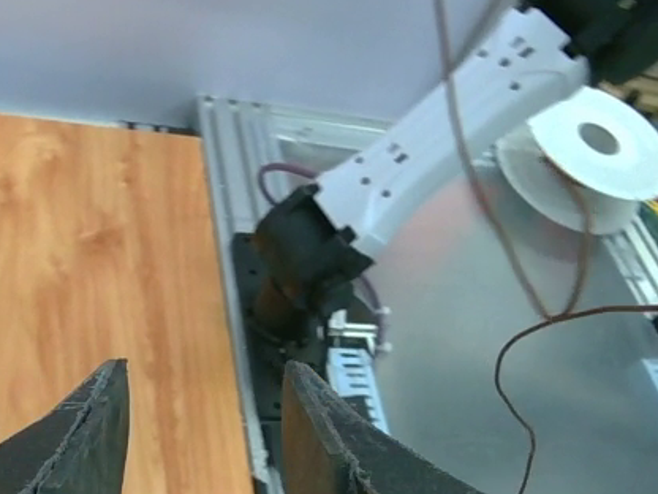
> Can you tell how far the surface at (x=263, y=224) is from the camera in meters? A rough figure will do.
0.54
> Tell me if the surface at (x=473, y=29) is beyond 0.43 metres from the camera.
yes
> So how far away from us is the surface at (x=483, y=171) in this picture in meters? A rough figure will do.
0.92
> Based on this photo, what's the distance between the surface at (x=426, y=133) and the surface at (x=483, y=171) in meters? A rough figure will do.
0.43
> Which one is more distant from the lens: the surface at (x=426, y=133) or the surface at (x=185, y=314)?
surface at (x=185, y=314)
